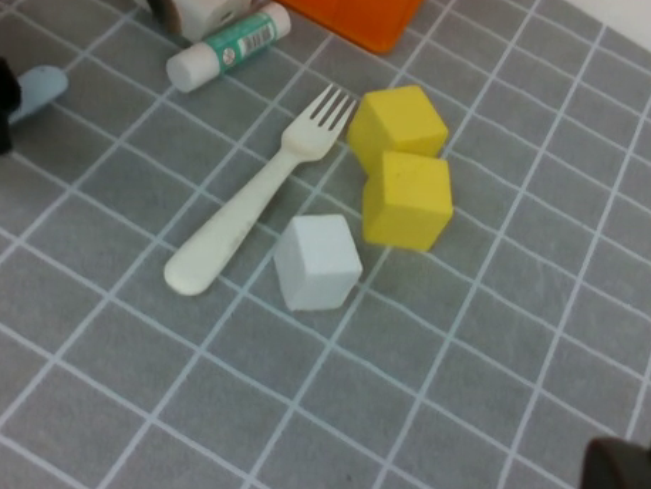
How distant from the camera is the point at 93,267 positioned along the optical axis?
1.264 feet

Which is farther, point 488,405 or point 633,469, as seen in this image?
point 488,405

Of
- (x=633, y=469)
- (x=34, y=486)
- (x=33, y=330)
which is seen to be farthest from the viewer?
(x=33, y=330)

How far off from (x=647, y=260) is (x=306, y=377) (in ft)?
0.726

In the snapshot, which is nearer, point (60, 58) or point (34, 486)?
point (34, 486)

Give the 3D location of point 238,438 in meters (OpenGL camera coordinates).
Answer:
(-0.037, -0.082, -0.359)

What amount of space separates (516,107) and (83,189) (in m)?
0.270

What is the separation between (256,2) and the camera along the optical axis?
1.715 feet

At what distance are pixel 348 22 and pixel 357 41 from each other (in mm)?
14

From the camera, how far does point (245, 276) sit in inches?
15.99

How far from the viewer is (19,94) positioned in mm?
399

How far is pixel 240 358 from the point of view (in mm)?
380

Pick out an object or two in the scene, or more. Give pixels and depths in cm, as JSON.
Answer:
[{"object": "blue utensil", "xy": [31, 90], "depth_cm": 43.3}, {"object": "fork", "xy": [255, 203], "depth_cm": 41.9}, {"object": "white-and-green tube", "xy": [228, 49], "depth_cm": 46.9}]

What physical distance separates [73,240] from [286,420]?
127 mm

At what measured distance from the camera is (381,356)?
1.321 ft

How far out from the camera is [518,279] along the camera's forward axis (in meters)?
0.454

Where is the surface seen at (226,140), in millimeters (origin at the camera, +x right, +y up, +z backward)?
(-52, 55, -452)

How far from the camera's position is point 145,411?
354 mm
